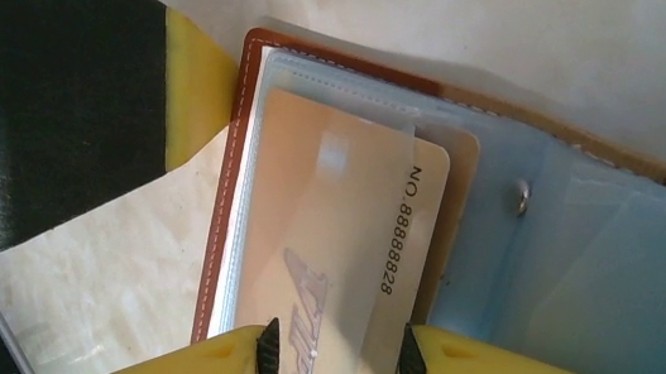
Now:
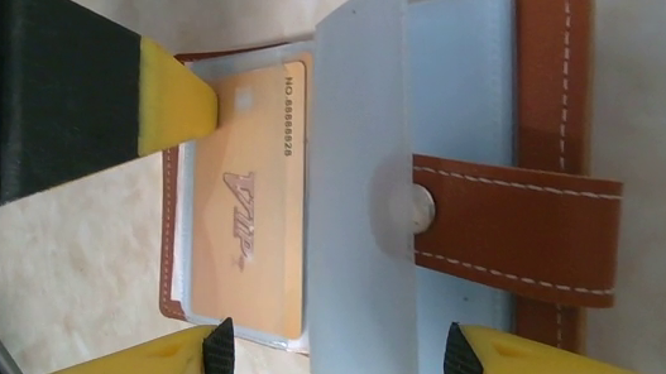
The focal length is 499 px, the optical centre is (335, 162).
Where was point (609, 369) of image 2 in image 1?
on the gripper
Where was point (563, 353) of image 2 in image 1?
on the gripper
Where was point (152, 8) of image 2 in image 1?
[235, 21]
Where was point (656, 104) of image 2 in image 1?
out of view
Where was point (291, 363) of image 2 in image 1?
out of view
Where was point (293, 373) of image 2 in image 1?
out of view
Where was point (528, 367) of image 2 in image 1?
on the gripper
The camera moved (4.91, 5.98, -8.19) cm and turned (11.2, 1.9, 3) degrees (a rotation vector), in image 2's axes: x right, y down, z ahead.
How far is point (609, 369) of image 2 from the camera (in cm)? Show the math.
In image 1: it moves with the camera, so can't triangulate
Depth ≈ 7.1 cm
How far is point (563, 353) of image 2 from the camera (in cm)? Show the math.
In image 1: it moves with the camera, so can't triangulate
Depth ≈ 7.6 cm
